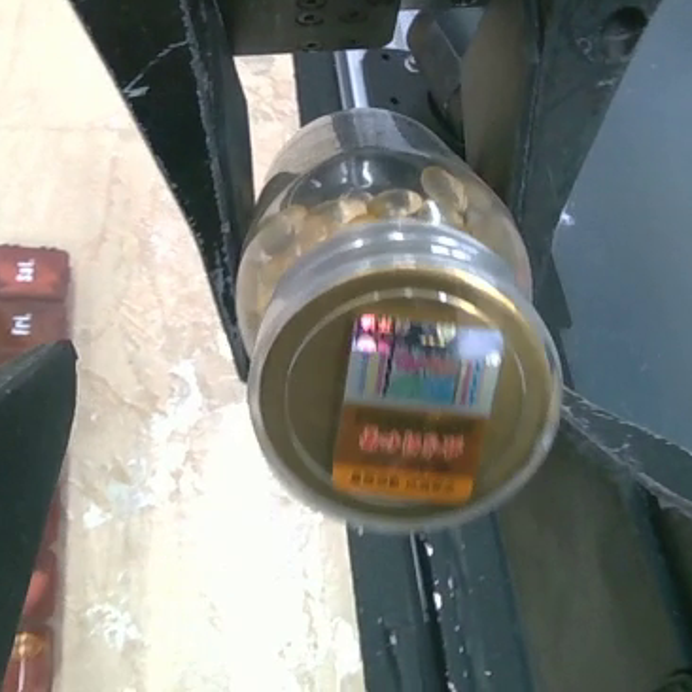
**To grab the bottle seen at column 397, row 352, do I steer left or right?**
Right

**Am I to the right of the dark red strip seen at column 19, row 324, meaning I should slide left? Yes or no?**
Yes

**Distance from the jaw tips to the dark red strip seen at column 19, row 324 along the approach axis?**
12.3 cm

